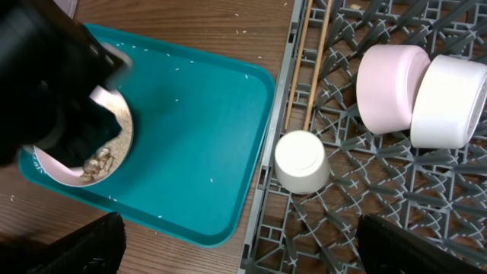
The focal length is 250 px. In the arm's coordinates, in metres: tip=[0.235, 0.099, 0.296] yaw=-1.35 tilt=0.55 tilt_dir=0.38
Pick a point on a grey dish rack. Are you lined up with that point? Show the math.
Grey dish rack: pixel (416, 186)
Going straight down, the gripper lands at: (258, 183)
Gap right in the image ≈ 0.232 m
Gap up in the image ≈ -0.008 m
Image right, in the arm's axes = (cos(yaw), sin(yaw)) = (cos(-1.35), sin(-1.35)) = (0.219, -0.976)
Image up, in the arm's axes = (-sin(yaw), cos(yaw)) = (0.976, 0.219)
Move = gap right × image right + gap up × image up = 0.232 × (0.219, -0.976) + (-0.008) × (0.976, 0.219) = (0.043, -0.228) m
Goal = tip + move = (0.235, 0.099) + (0.043, -0.228) = (0.278, -0.129) m
Distance to move = √(0.043² + (-0.228)²) = 0.232 m
Lined up (within 0.02 m)? 0.232 ≥ 0.02, so no
